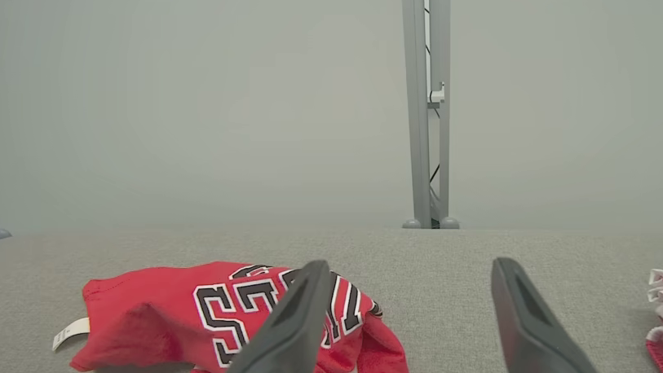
Question: How far is the garment located at 209,318 from me, looking through this camera in inches? Format: JSON
Answer: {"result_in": 11}

Question: For this image, determine the depth of the surface at 177,196. (in inches) Format: JSON
Answer: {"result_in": 36}

Question: Can you tell how far the surface at 178,169 is from the camera in inches? Format: JSON
Answer: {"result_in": 35}

Question: What is the depth value of the surface at 550,245 in inches? Format: JSON
Answer: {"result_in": 17}

Question: Which is the more distant of the surface at 643,10 and the surface at 235,11? Format: JSON
Answer: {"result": "surface at 235,11"}

Question: Depth-wise, which is further back, the surface at 616,121 or the surface at 48,10? Format: JSON
Answer: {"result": "surface at 48,10"}

